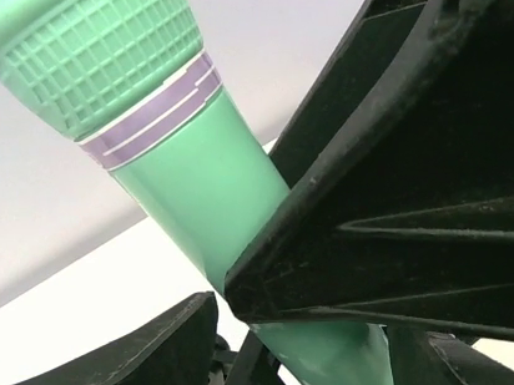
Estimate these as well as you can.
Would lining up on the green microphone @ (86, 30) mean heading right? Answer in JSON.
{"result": false}
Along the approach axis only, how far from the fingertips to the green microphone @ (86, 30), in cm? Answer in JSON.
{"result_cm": 0.6}
